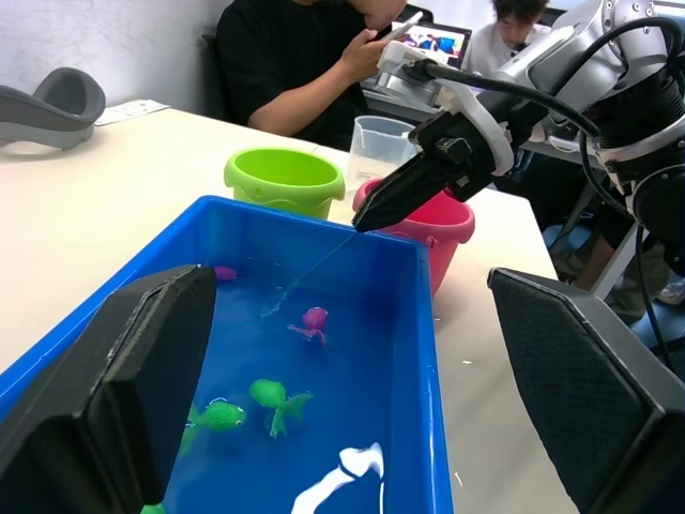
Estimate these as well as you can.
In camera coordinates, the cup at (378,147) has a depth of 0.57m.
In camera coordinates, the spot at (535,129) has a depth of 0.29m.
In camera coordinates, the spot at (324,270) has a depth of 0.36m.
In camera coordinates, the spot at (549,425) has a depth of 0.08m.
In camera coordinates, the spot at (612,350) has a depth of 0.06m.
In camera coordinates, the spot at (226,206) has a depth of 0.36m.
